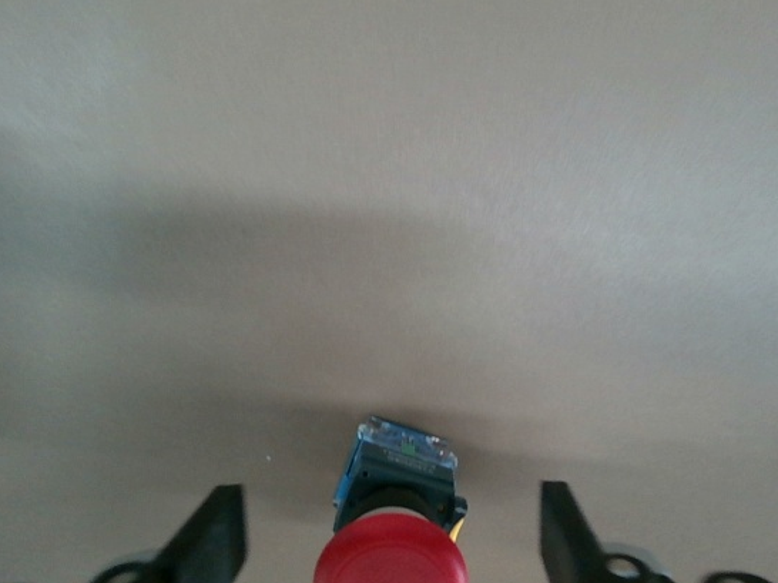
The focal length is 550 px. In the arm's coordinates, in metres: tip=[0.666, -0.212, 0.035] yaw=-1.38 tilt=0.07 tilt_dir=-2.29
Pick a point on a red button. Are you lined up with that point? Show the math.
Red button: at (392, 576)
Spot straight below the gripper: (394, 500)
Gap right in the image ≈ 0.000 m
Gap up in the image ≈ -0.001 m
Image right, in the arm's axes = (cos(yaw), sin(yaw)) = (cos(-1.38), sin(-1.38)) = (0.190, -0.982)
Image up, in the arm's axes = (-sin(yaw), cos(yaw)) = (0.982, 0.190)
Move = gap right × image right + gap up × image up = 0.000 × (0.190, -0.982) + (-0.001) × (0.982, 0.190) = (-0.001, 0.000) m
Target = tip + move = (0.666, -0.212) + (-0.001, 0.000) = (0.665, -0.212) m
Length of the move = √((-0.001)² + 0.000²) = 0.001 m
Lined up (within 0.02 m)? 0.001 < 0.02, so yes
